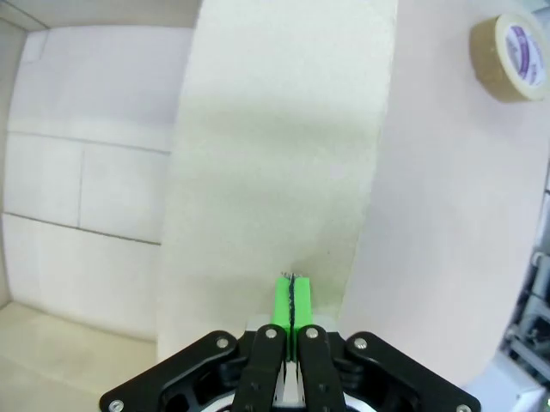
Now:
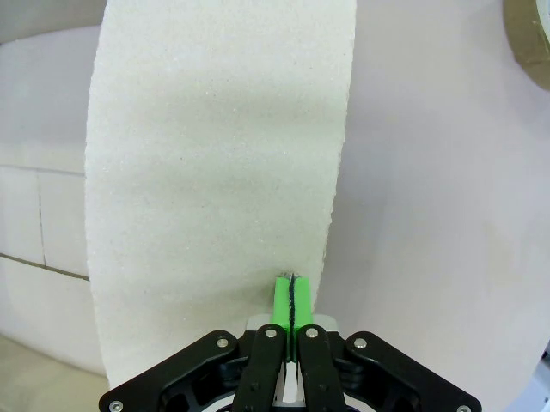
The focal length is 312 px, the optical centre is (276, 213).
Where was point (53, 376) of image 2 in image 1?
[72, 335]
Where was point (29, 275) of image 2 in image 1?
[60, 238]
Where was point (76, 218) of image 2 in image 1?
[118, 184]
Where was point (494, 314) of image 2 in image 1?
[460, 282]
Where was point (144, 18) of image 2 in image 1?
[230, 33]
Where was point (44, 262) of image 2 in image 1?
[77, 224]
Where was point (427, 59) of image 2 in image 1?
[405, 76]
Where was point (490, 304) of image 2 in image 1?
[455, 272]
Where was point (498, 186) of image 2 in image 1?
[458, 175]
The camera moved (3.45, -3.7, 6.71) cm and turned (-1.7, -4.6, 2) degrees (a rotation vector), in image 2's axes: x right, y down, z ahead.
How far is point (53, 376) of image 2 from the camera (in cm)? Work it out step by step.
Same point in image 1: (72, 335)
Lens distortion: too large to triangulate
Depth: about 24.2 cm
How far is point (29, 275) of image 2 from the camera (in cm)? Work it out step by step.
Same point in image 1: (60, 238)
Lens distortion: too large to triangulate
Depth: about 24.2 cm
